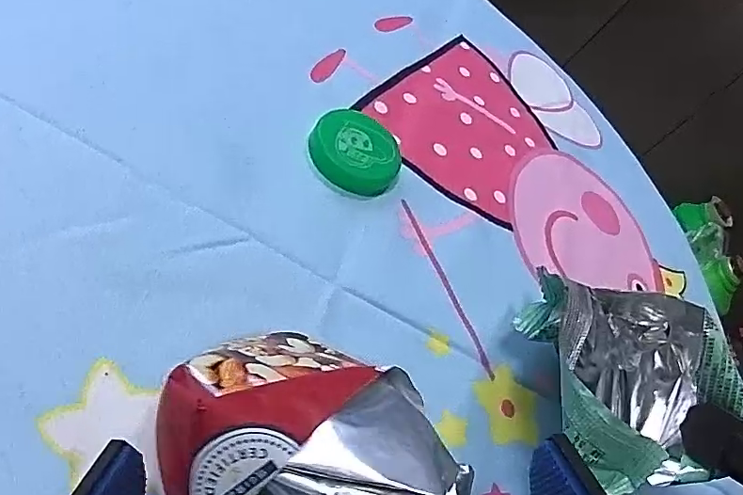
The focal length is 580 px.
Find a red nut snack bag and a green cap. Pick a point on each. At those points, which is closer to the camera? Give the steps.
Red nut snack bag: pixel (240, 408), depth ≈ 12.1 cm
Green cap: pixel (355, 150), depth ≈ 21.4 cm
Compare the depths: 12.1 < 21.4
Answer: red nut snack bag
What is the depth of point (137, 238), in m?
0.17
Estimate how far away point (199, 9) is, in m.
0.23
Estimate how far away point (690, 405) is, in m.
0.17
